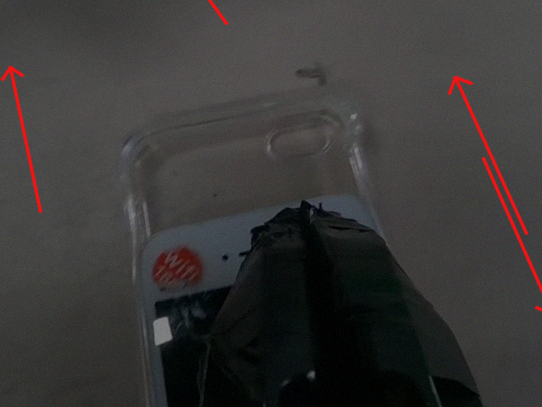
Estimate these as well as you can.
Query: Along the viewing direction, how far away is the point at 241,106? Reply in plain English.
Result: Looks like 11.4 cm.
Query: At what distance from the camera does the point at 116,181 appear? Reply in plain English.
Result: 11.0 cm or so.
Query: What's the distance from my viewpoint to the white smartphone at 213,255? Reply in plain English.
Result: 9.6 cm, roughly.
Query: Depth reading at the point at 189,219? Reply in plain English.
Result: I'd estimate 10.8 cm.
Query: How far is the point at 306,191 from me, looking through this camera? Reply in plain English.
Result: About 10.9 cm from the camera.
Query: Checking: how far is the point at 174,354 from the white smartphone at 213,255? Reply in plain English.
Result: roughly 2.1 cm
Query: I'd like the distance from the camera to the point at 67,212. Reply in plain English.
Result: Looks like 10.8 cm.
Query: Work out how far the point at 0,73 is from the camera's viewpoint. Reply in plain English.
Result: It's 11.7 cm away.
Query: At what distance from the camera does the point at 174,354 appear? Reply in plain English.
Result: It's roughly 9.1 cm from the lens.
